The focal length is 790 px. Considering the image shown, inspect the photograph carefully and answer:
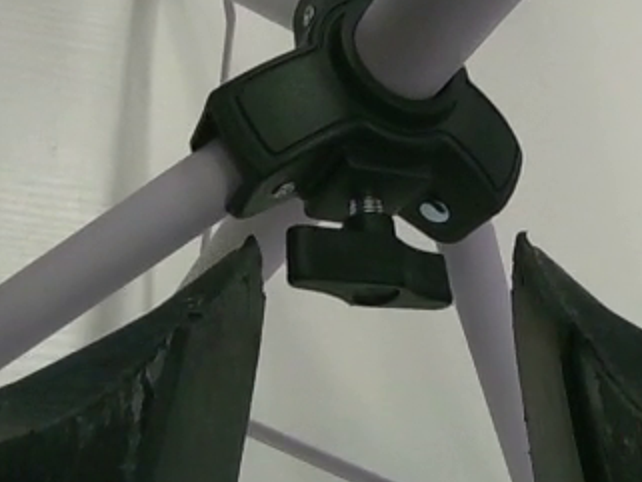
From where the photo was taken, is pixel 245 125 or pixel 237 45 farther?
pixel 237 45

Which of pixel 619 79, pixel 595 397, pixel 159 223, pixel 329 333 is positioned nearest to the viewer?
pixel 595 397

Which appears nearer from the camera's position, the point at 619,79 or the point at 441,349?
the point at 441,349

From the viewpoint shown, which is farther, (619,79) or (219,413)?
(619,79)

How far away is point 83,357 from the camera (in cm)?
10.1

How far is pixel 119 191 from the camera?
14.73 inches

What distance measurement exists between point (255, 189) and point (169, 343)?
3.9 centimetres

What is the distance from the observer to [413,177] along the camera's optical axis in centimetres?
14.1

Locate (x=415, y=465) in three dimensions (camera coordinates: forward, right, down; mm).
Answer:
(376, 45, 104)

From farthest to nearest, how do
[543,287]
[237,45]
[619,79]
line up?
[619,79] > [237,45] > [543,287]

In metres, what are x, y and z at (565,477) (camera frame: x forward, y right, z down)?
(0.094, 0.029, 0.028)

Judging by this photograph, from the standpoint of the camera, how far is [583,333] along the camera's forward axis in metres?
0.097

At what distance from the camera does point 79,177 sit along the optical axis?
36.9 centimetres

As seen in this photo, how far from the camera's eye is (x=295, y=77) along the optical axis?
0.136 metres

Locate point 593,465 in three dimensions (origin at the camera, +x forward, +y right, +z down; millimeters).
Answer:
(79, 28, 23)

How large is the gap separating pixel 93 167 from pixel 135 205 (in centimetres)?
24.1

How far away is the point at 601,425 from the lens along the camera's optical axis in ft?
0.248

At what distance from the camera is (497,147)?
148 millimetres

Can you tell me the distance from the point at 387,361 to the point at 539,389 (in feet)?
0.932

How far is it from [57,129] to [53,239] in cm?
5.5

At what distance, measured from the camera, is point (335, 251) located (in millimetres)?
131

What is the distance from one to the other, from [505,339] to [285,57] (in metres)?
0.085

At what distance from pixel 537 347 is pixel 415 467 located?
0.279 m
